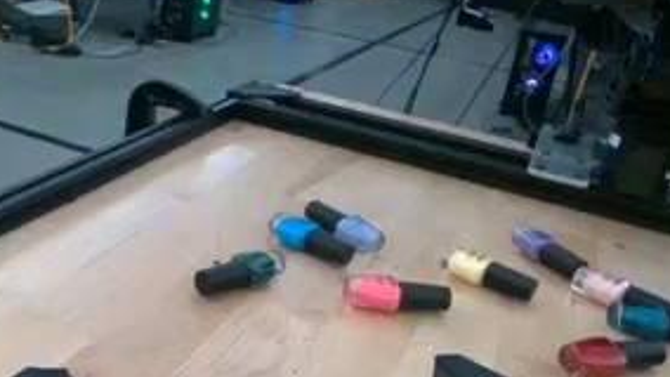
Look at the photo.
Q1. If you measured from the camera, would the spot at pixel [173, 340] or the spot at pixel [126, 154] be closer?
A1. the spot at pixel [173, 340]

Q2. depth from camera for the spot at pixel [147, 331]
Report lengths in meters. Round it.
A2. 0.39 meters

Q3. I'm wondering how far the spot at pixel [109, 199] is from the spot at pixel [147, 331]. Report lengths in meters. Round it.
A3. 0.17 meters

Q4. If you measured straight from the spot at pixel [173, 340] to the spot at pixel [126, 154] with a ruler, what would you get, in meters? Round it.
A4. 0.25 meters

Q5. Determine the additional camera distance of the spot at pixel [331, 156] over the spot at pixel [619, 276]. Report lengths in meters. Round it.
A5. 0.14 meters

